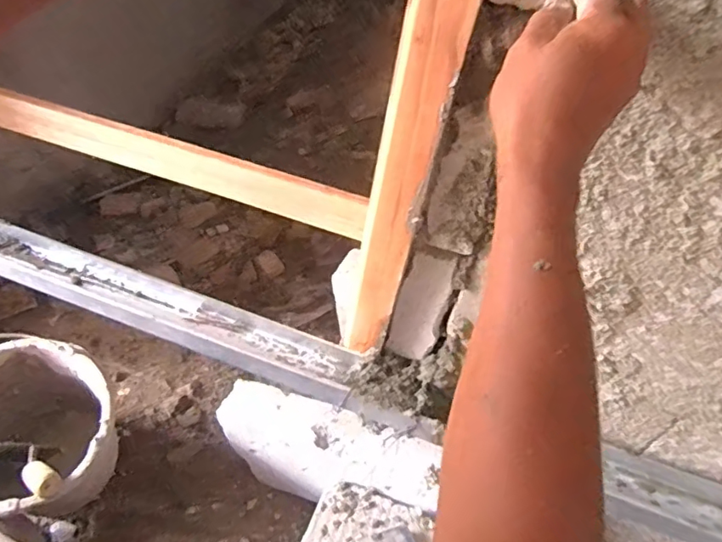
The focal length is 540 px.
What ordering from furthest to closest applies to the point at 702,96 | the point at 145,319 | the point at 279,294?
the point at 279,294 > the point at 145,319 > the point at 702,96

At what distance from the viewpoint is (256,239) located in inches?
52.76

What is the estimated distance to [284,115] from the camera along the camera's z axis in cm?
170.6

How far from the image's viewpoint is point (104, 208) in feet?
4.320

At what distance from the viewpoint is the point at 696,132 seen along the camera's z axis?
0.428 meters

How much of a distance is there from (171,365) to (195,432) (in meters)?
0.153

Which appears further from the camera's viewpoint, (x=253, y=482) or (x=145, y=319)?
(x=253, y=482)

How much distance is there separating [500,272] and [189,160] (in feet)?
1.837

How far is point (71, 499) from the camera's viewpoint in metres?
0.852

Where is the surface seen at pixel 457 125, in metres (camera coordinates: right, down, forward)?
(0.082, -0.125, 0.477)

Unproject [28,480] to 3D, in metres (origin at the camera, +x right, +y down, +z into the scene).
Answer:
(-0.460, 0.290, 0.713)

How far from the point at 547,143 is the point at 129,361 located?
3.080 feet

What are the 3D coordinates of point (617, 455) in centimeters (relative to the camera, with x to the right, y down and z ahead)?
(31.3, 22.7, 68.5)

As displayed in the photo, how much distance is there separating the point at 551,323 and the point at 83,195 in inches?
50.98

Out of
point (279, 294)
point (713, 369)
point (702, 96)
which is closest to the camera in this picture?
point (702, 96)

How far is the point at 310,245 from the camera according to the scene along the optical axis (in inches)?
53.57

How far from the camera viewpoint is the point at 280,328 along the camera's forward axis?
74.9cm

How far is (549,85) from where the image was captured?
0.320 m

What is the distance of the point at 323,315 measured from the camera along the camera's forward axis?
1.178 metres

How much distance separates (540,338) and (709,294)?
31.8 cm

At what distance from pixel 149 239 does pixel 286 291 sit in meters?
0.376

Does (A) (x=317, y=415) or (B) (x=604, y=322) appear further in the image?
(A) (x=317, y=415)

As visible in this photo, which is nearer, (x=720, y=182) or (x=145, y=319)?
(x=720, y=182)
